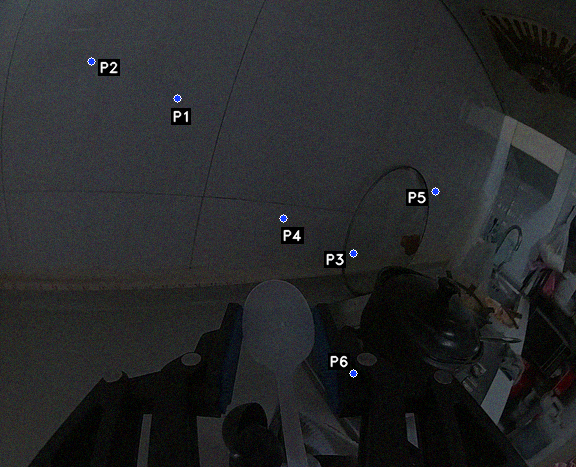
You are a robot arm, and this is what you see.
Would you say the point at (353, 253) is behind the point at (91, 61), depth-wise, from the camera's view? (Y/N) Y
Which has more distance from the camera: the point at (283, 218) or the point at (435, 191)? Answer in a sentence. That would be the point at (435, 191).
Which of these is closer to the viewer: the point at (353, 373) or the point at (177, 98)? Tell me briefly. Closer: the point at (353, 373)
